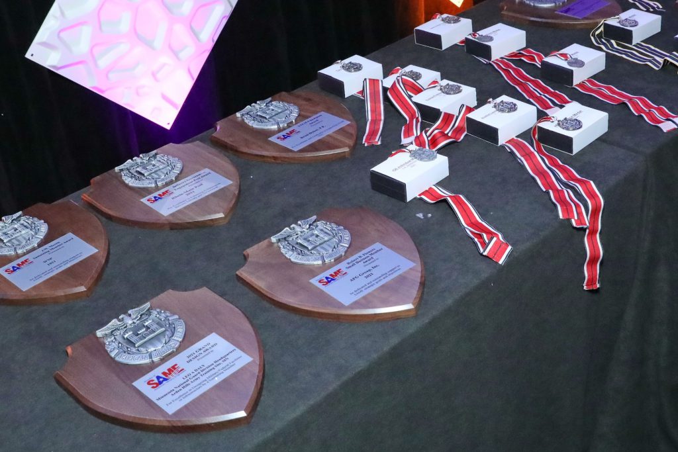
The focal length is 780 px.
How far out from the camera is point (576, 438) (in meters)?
1.42

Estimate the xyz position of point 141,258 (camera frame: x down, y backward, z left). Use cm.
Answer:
(5, -126, 32)

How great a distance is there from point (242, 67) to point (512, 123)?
0.88 metres

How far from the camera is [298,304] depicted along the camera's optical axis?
110 cm

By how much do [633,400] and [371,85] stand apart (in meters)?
0.81

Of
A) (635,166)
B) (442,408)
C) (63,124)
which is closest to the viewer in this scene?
(442,408)

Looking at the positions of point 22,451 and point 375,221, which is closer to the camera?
point 22,451

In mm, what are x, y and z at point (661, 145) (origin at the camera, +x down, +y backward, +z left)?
(-144, -1400, -580)

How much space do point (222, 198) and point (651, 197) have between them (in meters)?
0.77

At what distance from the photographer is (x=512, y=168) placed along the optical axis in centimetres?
139

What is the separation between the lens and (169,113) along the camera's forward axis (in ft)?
5.53

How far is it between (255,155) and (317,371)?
1.89 ft

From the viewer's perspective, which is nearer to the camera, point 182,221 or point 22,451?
point 22,451

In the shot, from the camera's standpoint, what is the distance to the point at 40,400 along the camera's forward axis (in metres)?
1.01

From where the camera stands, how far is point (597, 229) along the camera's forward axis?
127 centimetres

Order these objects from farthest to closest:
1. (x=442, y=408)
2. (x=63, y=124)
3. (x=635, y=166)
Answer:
(x=63, y=124) → (x=635, y=166) → (x=442, y=408)

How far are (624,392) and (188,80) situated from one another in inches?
43.2

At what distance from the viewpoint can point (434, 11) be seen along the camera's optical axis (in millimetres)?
2494

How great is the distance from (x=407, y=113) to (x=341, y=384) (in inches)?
28.2

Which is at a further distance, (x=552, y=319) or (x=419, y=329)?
(x=552, y=319)

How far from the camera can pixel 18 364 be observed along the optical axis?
1073mm

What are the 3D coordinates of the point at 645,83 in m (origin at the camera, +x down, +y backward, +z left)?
(-0.30, -1.62, -0.64)

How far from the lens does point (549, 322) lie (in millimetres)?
1269
